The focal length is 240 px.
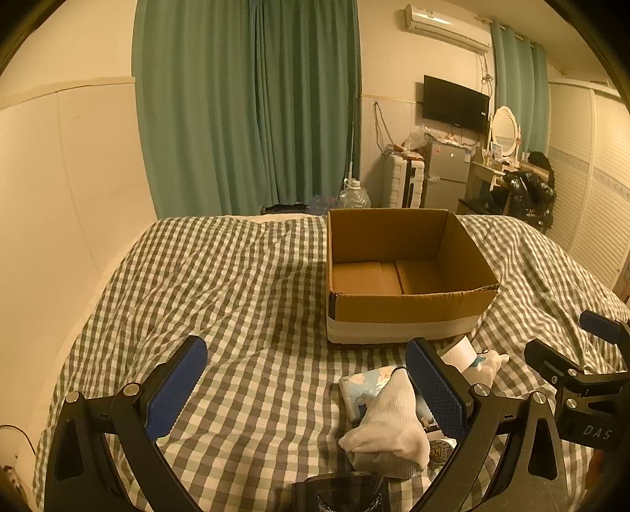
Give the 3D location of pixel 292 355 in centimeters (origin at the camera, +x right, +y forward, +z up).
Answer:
(-1.6, 30.0, -10.9)

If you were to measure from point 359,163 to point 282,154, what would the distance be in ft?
2.484

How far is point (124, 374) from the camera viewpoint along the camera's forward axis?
257mm

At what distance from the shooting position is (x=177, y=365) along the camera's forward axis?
0.251ft

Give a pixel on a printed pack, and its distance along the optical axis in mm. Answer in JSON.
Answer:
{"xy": [364, 388], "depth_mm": 248}

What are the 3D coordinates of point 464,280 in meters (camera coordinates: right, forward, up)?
(0.253, 0.326, -0.016)

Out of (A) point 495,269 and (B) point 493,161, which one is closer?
(A) point 495,269

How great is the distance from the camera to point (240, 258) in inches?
18.75

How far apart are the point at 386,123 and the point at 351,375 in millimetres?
2297

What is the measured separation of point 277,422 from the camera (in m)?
0.204

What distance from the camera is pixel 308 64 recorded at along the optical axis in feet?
5.471

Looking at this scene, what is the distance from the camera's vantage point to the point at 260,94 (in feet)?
5.902

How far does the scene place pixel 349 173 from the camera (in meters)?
2.238

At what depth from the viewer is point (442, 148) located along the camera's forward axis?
157.5 cm

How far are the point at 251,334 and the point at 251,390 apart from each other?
4.06 inches

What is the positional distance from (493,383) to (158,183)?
1129 millimetres

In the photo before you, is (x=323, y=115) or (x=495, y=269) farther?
(x=323, y=115)

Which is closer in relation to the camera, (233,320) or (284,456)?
(284,456)
